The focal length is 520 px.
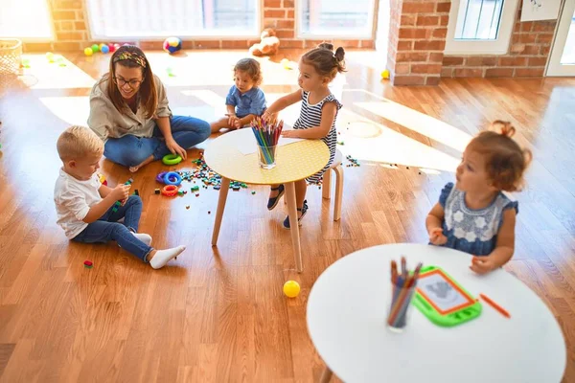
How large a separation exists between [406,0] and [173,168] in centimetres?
208

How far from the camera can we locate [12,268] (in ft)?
6.70

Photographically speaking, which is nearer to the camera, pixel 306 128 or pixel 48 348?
pixel 48 348

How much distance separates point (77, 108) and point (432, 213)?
2.71 m

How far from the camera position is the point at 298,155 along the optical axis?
199 cm

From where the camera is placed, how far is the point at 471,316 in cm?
113

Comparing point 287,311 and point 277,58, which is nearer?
point 287,311

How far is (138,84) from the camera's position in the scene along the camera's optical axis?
2.49 metres

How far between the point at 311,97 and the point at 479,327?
52.1 inches

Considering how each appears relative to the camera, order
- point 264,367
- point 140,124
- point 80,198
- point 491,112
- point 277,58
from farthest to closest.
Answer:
point 277,58 → point 491,112 → point 140,124 → point 80,198 → point 264,367

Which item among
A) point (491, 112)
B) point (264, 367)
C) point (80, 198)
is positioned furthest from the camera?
point (491, 112)

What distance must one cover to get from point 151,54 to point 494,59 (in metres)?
2.88

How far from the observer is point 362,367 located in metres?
1.02

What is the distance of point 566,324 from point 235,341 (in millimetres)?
1149

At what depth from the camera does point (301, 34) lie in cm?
468

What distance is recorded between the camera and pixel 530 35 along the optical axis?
13.1 ft

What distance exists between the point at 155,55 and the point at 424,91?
2.32m

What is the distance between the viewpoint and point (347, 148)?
299cm

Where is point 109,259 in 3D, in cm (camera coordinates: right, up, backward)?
(-72, -28, -211)

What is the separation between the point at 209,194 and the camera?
8.41 feet

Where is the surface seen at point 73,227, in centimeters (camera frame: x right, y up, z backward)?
(-88, -15, -213)

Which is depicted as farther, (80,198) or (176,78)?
(176,78)

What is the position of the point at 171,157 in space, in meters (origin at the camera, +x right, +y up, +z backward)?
(-0.64, 0.19, -2.85)
